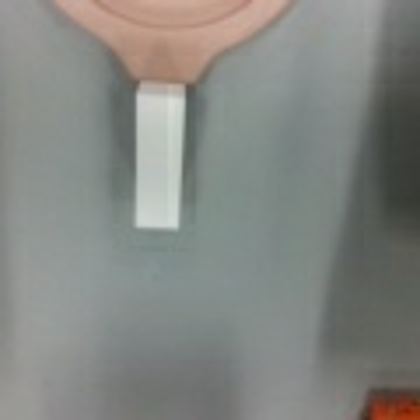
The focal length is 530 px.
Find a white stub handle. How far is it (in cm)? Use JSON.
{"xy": [162, 106], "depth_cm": 21.0}
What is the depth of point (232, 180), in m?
0.27
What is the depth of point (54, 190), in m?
0.27
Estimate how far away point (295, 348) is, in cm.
31.2
